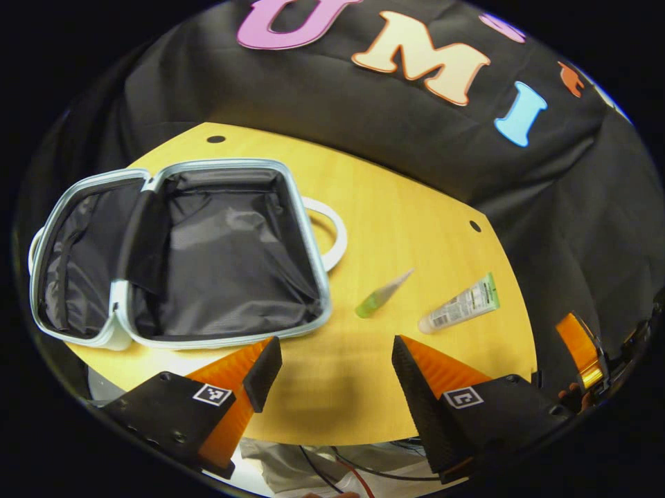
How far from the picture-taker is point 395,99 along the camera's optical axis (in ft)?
1.42

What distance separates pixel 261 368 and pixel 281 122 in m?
0.65

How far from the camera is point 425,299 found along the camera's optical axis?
343mm

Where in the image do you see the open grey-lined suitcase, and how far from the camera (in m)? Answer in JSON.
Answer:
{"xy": [224, 249], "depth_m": 0.285}

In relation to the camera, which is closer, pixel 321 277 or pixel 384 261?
pixel 321 277

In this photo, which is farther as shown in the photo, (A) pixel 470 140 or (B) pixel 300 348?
(A) pixel 470 140

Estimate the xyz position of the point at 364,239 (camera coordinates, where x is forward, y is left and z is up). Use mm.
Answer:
(405, -59, 20)

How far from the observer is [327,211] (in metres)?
0.34

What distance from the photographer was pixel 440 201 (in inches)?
24.67

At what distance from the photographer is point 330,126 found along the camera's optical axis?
526mm

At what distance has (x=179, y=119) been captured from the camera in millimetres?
499

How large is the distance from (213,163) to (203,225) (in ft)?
0.39

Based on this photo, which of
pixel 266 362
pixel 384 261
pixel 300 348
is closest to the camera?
pixel 266 362

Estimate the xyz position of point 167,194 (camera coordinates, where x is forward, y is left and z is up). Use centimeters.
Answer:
(28.0, 27.3, 10.2)

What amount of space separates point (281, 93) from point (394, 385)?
0.74m

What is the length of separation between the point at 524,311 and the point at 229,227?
665mm

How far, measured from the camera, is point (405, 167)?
1.972 ft

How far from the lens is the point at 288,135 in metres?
0.57
